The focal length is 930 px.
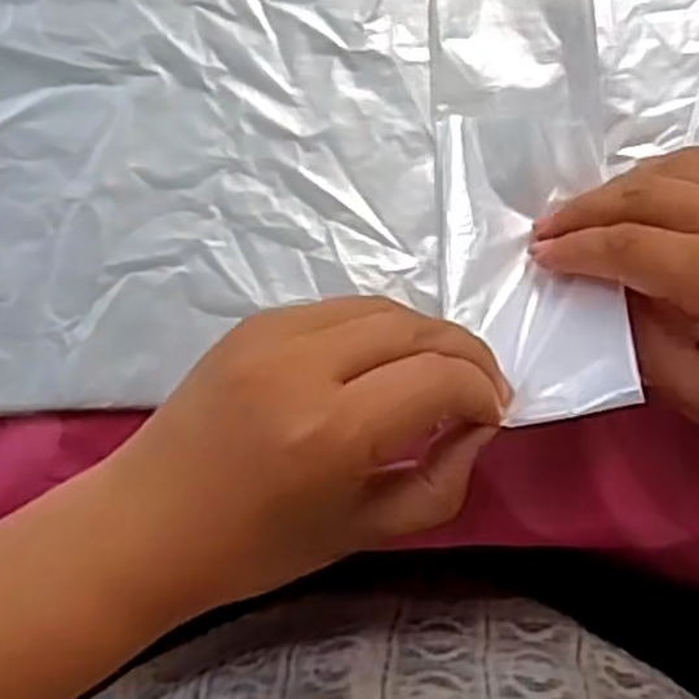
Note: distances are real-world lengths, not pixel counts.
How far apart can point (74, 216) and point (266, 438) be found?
14.5 centimetres

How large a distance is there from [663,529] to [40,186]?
0.250 m

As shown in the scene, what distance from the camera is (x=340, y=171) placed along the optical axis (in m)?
0.335

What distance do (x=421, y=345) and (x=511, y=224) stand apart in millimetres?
87

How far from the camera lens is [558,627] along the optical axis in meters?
0.376

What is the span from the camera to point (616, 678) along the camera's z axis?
363 mm

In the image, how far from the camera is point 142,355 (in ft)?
1.107

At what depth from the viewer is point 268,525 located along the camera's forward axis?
9.90 inches

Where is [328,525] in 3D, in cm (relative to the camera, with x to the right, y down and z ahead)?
(-0.4, 4.6, 26.4)

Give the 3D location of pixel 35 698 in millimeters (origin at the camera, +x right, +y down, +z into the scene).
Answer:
(-80, 90, 276)

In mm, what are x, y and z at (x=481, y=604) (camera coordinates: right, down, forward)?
(56, 101, 389)

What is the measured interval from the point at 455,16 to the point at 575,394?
0.149 m

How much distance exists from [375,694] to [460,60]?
9.00 inches

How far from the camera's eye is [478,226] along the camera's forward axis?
32.1 cm

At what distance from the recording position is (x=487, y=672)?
35.6 centimetres

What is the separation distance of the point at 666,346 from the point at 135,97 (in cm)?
20.5

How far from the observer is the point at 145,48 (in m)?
0.342

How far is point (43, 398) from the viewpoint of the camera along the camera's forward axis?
34.1 centimetres
